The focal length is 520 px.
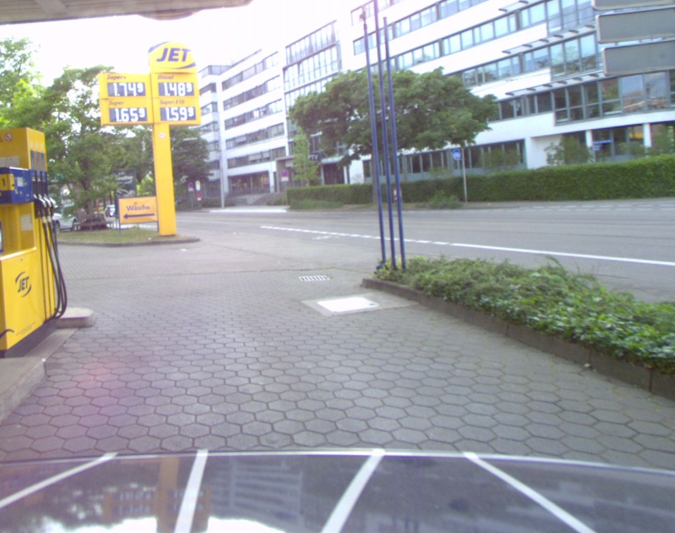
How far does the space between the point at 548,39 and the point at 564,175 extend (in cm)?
1341

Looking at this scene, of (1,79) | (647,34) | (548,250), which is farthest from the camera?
(1,79)

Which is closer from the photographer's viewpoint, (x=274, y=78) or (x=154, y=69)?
(x=154, y=69)

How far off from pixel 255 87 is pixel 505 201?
4677 centimetres

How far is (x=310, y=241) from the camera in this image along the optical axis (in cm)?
1899

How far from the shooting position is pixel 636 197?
28.9 m

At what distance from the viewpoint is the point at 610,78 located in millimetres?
7121

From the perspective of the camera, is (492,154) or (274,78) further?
(274,78)

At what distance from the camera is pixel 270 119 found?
6821 cm

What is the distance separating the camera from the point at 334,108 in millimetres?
33414

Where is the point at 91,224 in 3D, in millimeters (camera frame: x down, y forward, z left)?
(-2053, 25464, 13030)

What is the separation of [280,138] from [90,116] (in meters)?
43.1

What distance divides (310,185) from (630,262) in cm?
3912

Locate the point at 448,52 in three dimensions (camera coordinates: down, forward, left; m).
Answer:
(-17.82, 44.93, -8.74)

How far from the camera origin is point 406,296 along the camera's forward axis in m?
7.99

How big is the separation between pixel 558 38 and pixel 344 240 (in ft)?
91.1

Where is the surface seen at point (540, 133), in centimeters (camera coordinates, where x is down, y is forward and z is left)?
(-951, 4022, -1350)

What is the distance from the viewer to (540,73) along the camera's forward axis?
129 feet

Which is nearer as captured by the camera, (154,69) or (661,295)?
(661,295)

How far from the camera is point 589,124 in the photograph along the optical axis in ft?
124

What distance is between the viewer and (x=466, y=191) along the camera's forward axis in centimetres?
3555

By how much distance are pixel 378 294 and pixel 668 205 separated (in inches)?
838

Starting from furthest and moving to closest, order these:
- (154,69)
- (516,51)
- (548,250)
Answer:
(516,51) > (154,69) > (548,250)
